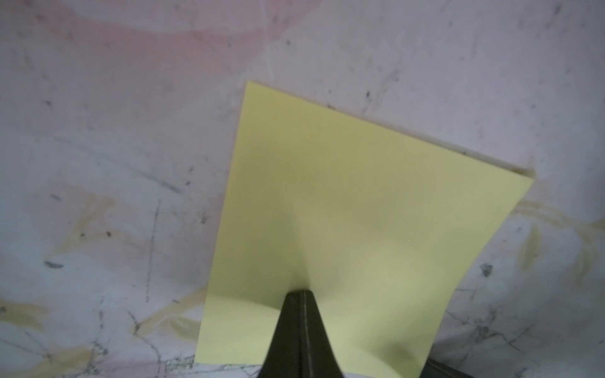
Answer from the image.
Input: how far is the surface at (408, 234) from the surface at (99, 231) in real life
Output: 11.8 cm
Input: Next, the distance between the surface at (401, 239) and the surface at (391, 308).
Output: 3.8 cm
Input: From where the camera sits, does the surface at (391, 308) lie nearer than the surface at (52, 208)?
Output: nope
Input: Work out how far the surface at (101, 244) is from the camera's viewpoint.
Output: 7.6 cm
Input: What distance separates the surface at (401, 239) from the camera?
Output: 9.1 cm
Input: Roughly how far is the surface at (52, 208) from the surface at (101, 244) in the actual scene?
Output: 1.7 cm
Input: From the camera's point of view, is the surface at (408, 234) more than 20 cm away?
Output: nope
